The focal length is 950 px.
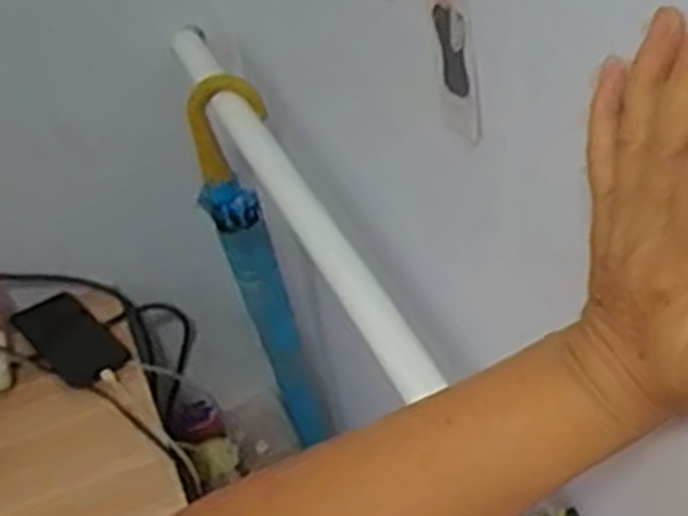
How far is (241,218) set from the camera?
1.01 m

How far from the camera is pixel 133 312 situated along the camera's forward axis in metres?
1.15

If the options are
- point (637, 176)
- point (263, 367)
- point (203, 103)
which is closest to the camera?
point (637, 176)

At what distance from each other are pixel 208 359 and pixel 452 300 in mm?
354

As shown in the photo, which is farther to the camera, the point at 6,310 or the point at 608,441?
the point at 6,310

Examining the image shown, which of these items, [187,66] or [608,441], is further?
[187,66]

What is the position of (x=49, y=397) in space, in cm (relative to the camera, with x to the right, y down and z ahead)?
(-32.0, 15.2, 106.4)

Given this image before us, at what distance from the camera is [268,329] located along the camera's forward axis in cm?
109.1

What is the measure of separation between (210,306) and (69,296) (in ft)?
0.59

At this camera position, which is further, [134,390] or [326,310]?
[326,310]

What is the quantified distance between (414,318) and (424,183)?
204 millimetres

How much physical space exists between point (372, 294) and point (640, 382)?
2.580 feet

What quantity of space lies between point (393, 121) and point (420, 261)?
221 mm

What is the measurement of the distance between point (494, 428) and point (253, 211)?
648 mm

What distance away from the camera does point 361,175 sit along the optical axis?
1.02 m

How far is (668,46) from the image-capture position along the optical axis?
338mm

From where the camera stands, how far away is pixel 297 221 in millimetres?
1063

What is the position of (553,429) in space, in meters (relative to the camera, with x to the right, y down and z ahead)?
(0.085, 0.069, 0.382)

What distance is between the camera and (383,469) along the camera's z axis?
0.38m

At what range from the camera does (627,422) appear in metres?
0.38

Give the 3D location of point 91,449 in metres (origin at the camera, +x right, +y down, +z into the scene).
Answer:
(-0.258, 0.196, 1.000)

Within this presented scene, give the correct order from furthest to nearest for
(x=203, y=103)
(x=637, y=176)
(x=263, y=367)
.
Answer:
1. (x=263, y=367)
2. (x=203, y=103)
3. (x=637, y=176)

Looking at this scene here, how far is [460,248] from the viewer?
1.12 meters
